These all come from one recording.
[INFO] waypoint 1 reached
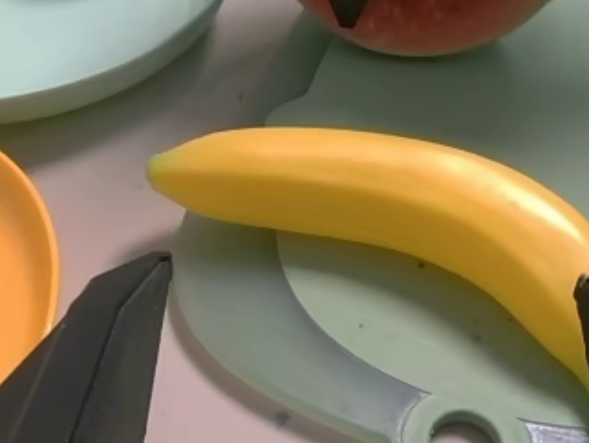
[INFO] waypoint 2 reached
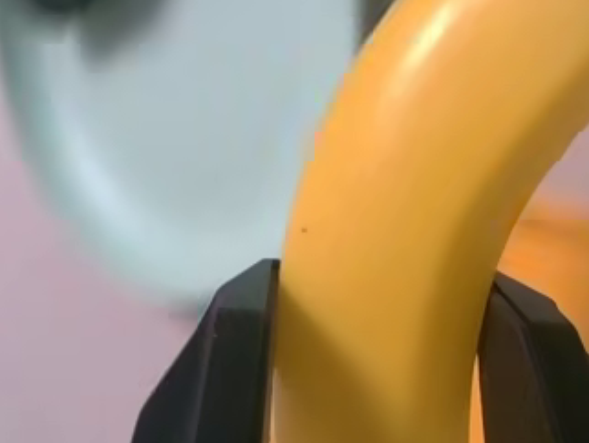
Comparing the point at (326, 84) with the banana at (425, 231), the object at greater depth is the point at (326, 84).
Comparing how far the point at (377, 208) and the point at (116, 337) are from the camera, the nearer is the point at (377, 208).
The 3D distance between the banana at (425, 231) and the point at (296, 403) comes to 0.035 metres.
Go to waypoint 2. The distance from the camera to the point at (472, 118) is 0.103 metres.
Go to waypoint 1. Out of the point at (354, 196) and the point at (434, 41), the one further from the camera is the point at (434, 41).
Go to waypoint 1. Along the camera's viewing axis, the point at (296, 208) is 0.228 metres out.
